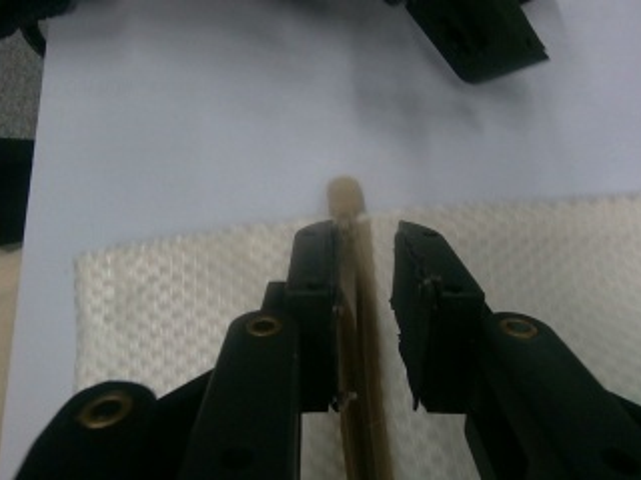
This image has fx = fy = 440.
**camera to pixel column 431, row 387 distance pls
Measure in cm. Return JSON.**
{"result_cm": 7.4}

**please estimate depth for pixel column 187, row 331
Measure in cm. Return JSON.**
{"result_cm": 12.9}

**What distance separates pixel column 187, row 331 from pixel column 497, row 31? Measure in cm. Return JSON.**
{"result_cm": 12.6}

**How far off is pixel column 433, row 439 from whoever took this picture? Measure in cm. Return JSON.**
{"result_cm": 12.1}

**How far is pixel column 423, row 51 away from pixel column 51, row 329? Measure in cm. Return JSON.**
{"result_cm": 16.0}

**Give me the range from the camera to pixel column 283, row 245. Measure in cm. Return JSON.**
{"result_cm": 13.7}

